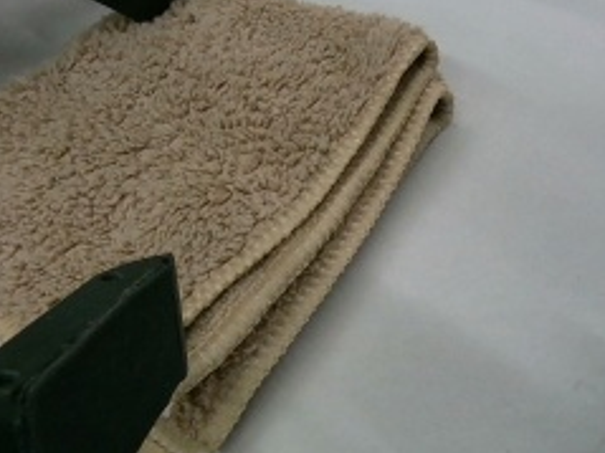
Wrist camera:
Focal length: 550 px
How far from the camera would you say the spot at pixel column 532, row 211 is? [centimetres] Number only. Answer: 13.6
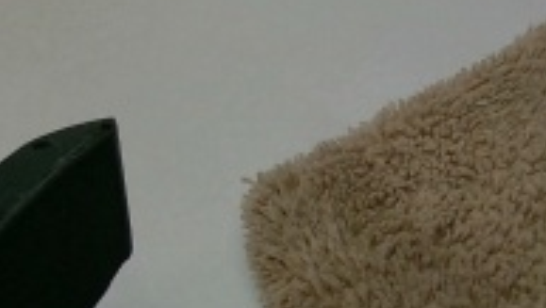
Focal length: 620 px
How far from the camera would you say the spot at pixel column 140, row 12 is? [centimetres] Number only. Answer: 22.2
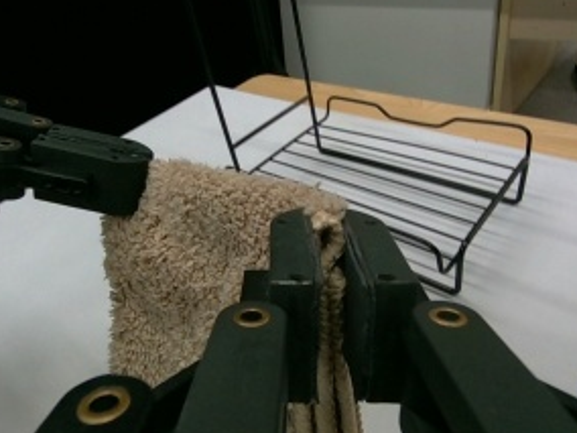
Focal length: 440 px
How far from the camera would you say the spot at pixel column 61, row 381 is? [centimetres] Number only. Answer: 29.4
